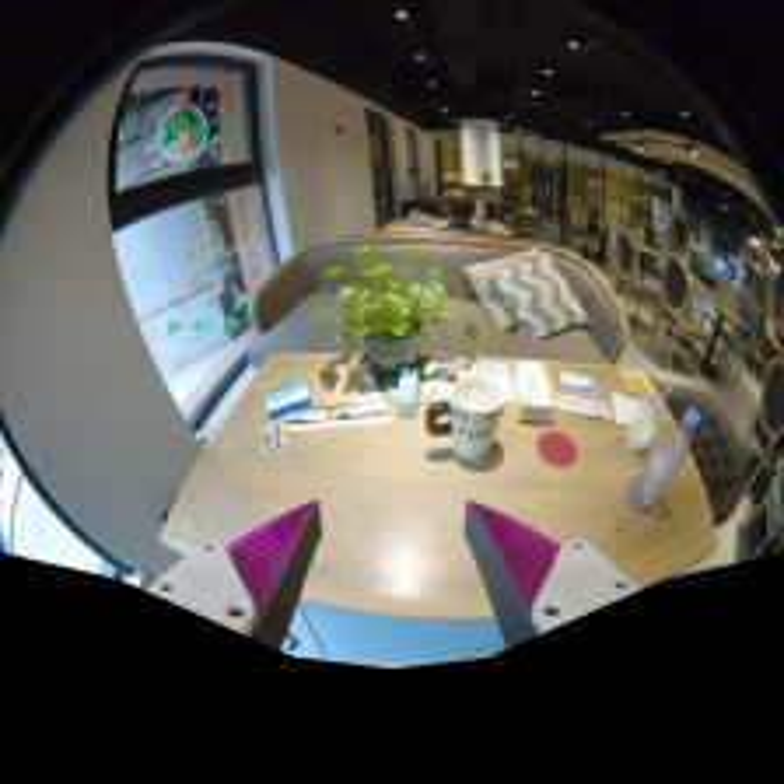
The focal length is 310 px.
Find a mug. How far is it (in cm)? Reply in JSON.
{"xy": [474, 432], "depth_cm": 48.7}
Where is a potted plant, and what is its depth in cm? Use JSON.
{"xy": [386, 306], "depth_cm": 63.1}
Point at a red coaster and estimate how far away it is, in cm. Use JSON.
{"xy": [558, 449], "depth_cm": 53.7}
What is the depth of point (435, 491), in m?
0.496
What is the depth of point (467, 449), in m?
0.525
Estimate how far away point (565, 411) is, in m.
0.615
